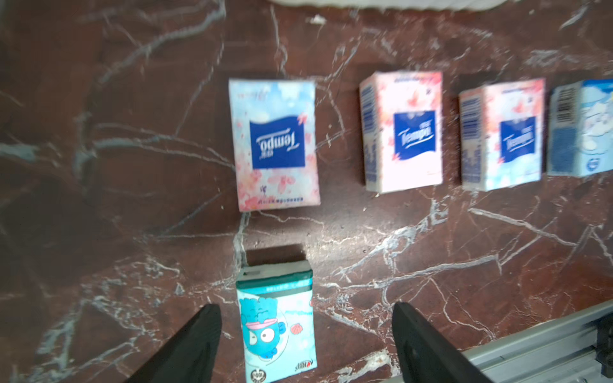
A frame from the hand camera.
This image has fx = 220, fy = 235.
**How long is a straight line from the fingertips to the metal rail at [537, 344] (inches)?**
12.3 inches

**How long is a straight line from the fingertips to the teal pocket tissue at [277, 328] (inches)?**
2.7 inches

